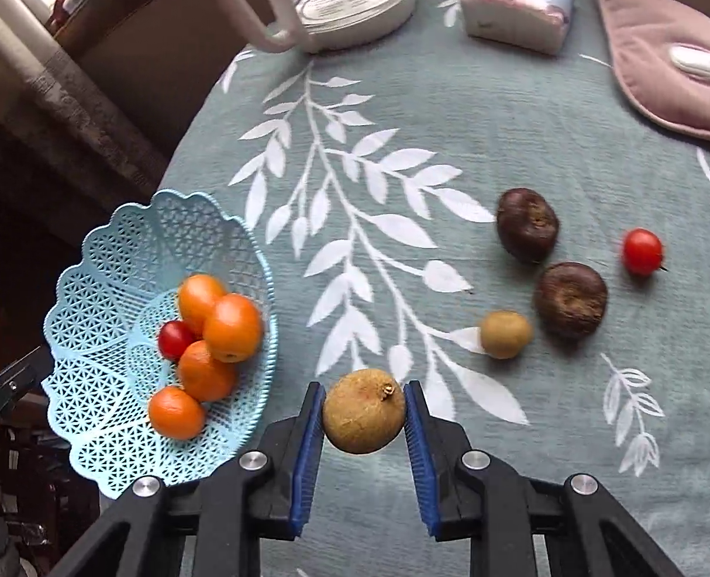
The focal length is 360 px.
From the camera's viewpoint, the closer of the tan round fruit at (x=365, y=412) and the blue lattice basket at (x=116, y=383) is the tan round fruit.
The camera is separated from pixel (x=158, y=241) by 10.1 in.
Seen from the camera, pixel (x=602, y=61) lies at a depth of 8.5 in.
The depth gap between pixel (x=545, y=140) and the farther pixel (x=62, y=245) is 41.7 in.
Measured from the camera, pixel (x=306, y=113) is 11.2 in away.
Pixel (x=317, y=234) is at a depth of 9.6 in.
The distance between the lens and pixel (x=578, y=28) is 9.2 in.
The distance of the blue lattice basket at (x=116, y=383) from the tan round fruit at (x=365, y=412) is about 9.8 in.
